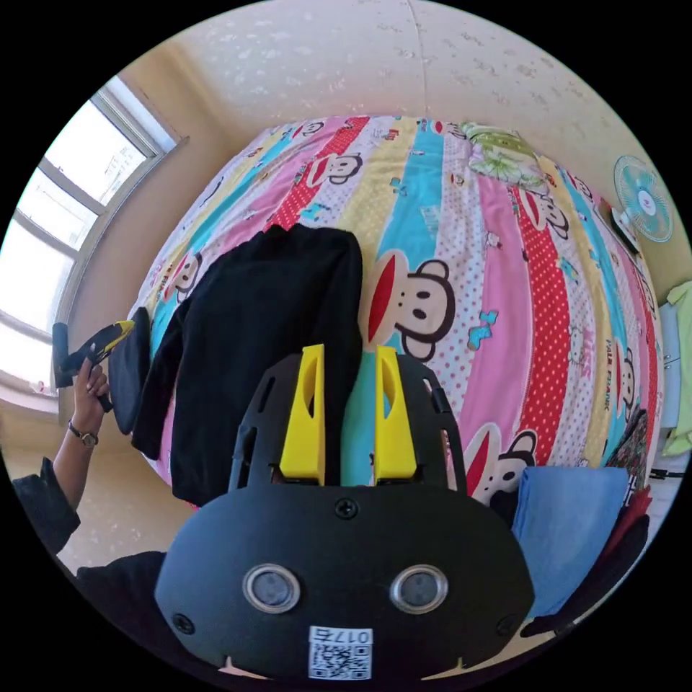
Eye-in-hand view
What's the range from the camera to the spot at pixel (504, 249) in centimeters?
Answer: 31.8 cm.
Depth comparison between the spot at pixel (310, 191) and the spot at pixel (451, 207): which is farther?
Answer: The spot at pixel (310, 191).
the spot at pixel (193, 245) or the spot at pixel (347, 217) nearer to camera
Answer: The spot at pixel (347, 217).
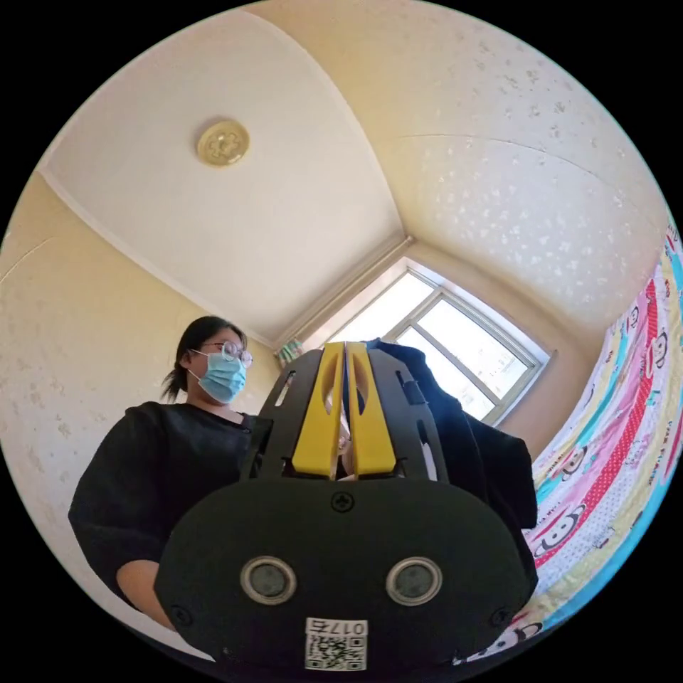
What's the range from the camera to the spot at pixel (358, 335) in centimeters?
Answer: 249.6 cm.
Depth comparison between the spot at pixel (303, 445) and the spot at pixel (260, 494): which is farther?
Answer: The spot at pixel (303, 445).
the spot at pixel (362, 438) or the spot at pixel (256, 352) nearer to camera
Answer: The spot at pixel (362, 438).
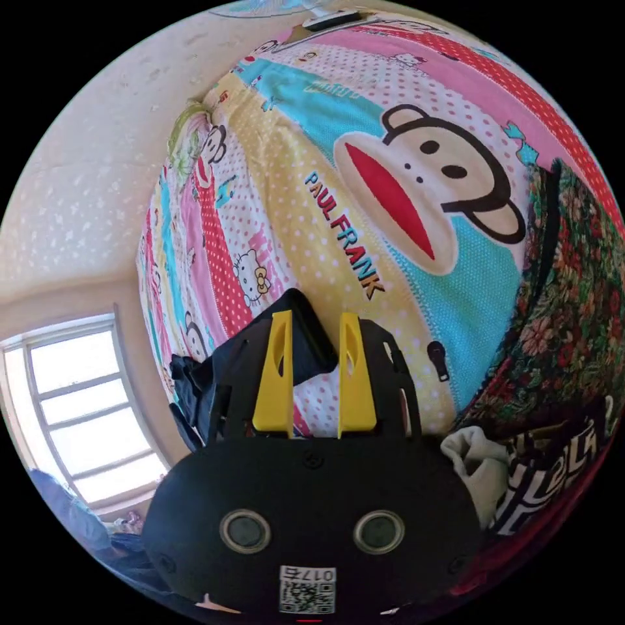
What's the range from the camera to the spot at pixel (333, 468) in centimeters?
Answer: 4.2 cm.
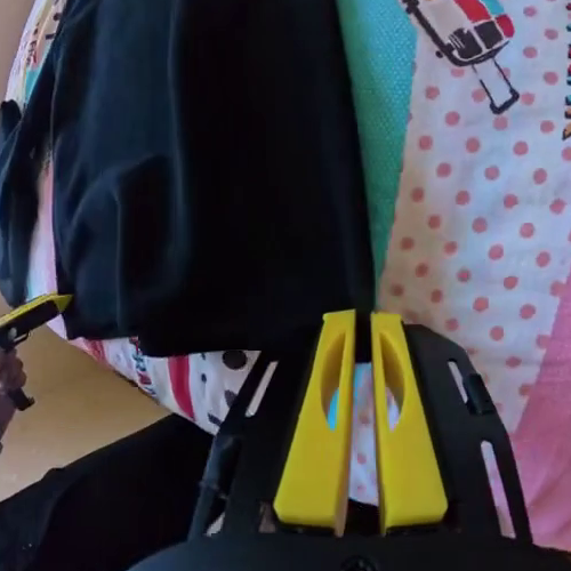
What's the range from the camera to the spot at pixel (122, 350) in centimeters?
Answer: 35.8 cm.
